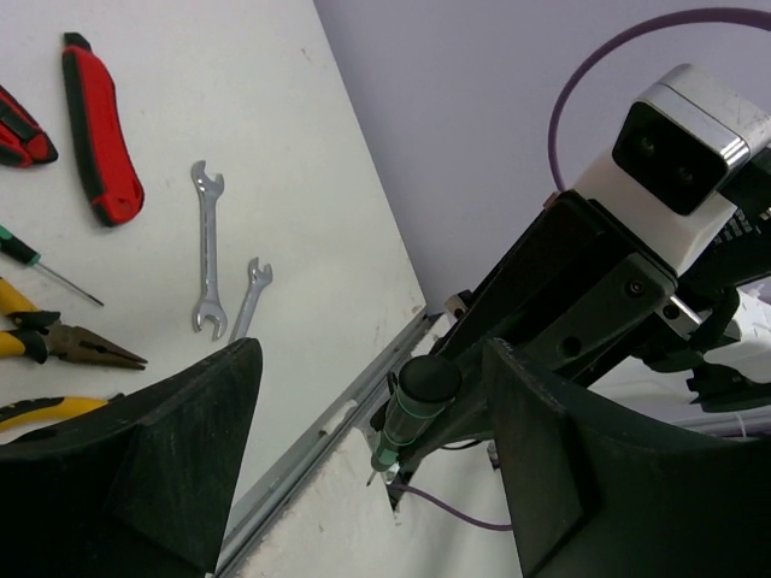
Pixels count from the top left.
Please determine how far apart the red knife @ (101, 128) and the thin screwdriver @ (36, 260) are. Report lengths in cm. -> 11.2 centimeters
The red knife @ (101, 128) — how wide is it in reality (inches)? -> 1.4 inches
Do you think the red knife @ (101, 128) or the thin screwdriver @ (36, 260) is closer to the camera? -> the thin screwdriver
